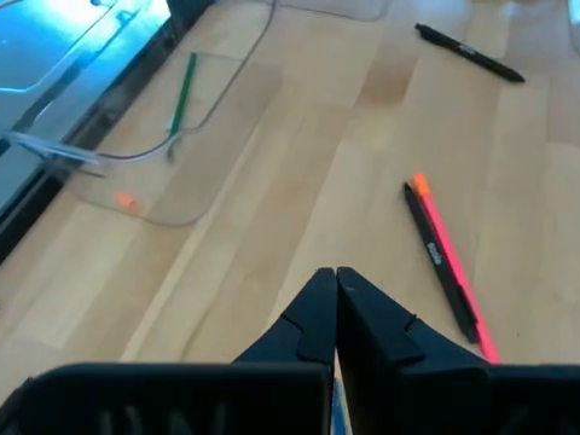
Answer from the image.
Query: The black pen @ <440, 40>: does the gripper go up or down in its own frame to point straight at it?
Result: up
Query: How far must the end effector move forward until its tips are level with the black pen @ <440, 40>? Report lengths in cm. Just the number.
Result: 40.5
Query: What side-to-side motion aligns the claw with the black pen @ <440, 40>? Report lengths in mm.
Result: 152 to the right
